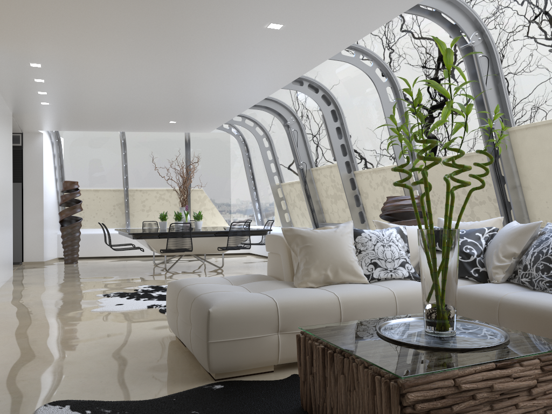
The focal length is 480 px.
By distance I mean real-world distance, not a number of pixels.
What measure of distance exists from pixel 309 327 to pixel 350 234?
1451 mm

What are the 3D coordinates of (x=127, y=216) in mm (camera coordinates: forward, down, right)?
(12211, 255, -3793)

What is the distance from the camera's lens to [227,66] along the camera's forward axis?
6.04m

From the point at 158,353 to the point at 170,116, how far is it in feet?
20.4

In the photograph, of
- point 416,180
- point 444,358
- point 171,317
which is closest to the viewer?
point 444,358

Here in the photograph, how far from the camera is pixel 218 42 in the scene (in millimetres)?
5205

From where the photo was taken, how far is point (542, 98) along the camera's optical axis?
4.77m

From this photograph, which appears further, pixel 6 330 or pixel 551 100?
pixel 551 100

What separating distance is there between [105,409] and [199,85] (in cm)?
522

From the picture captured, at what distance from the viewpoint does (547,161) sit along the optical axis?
191 inches

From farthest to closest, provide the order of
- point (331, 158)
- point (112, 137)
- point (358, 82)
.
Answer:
point (112, 137), point (331, 158), point (358, 82)

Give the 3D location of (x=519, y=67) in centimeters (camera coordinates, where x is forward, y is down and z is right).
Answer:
(489, -143, 249)

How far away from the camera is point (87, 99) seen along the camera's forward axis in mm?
7631

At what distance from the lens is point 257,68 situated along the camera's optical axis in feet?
20.1

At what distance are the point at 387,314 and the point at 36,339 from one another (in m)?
2.88

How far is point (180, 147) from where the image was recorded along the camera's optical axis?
1201cm

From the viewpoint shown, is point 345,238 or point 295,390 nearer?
point 295,390

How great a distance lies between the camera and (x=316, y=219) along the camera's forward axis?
955cm

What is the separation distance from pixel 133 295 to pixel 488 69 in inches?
194

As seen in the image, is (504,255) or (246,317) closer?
(246,317)

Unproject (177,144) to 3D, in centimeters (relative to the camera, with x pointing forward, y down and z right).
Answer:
(1197, -156, -248)

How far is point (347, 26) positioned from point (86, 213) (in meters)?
9.27

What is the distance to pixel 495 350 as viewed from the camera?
81.4 inches
